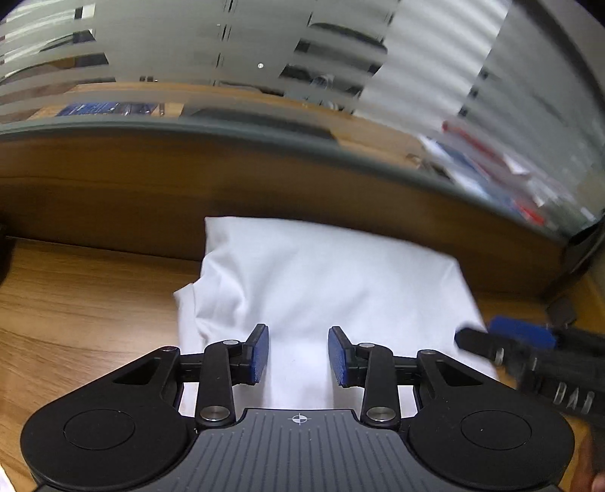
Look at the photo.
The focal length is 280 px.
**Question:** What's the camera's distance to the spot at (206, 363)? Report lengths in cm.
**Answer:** 7.7

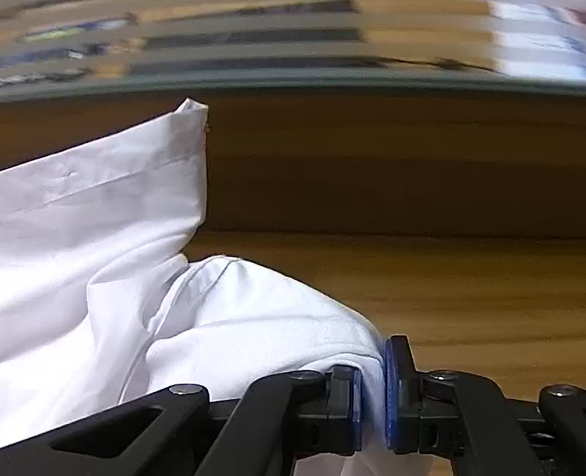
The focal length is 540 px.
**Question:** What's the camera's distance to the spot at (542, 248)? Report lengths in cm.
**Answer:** 38.4

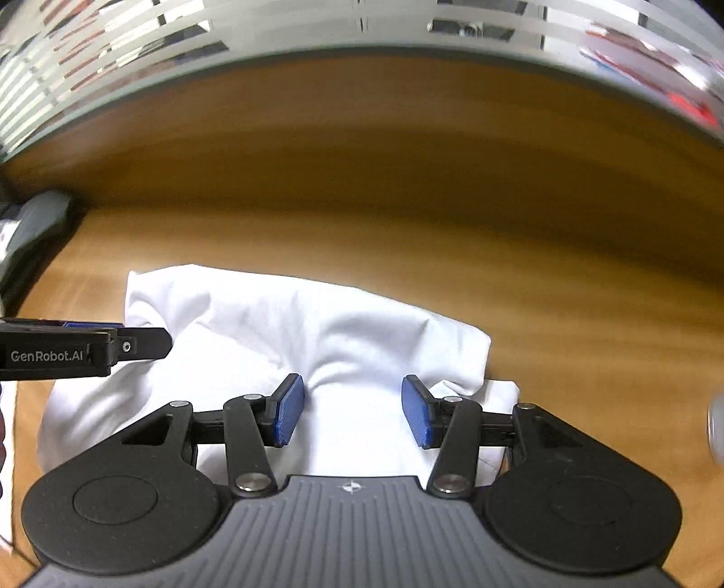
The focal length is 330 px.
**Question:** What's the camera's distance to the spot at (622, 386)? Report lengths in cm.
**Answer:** 12.8

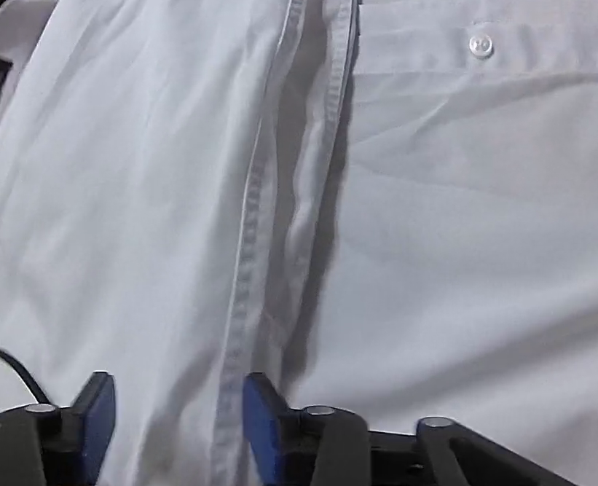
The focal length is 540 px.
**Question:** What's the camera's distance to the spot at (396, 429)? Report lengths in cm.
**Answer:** 16.9

